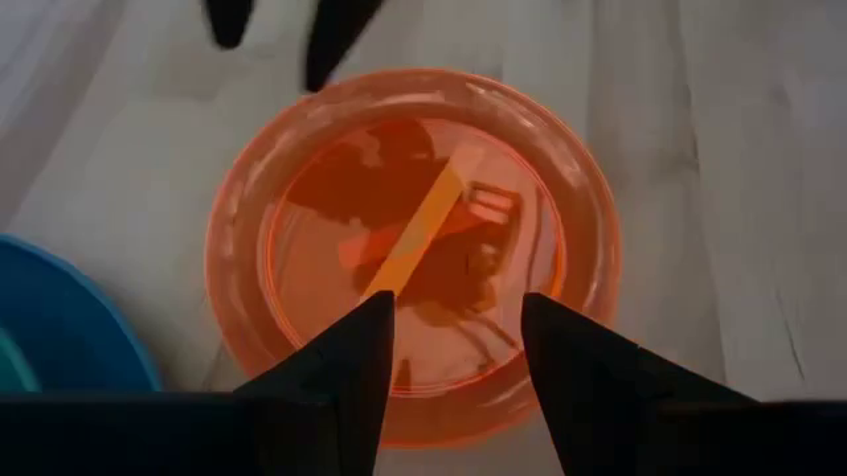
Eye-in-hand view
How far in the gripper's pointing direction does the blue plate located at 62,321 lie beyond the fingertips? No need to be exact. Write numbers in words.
twenty-seven millimetres
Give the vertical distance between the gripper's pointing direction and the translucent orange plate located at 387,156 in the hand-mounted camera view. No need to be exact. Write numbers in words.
up by twenty-nine millimetres
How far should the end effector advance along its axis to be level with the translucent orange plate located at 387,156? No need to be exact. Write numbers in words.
seventy-nine millimetres
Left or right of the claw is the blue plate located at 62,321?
left
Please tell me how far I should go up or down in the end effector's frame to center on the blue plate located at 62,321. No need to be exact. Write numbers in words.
down by eighteen millimetres
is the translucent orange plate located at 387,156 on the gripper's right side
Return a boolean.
false
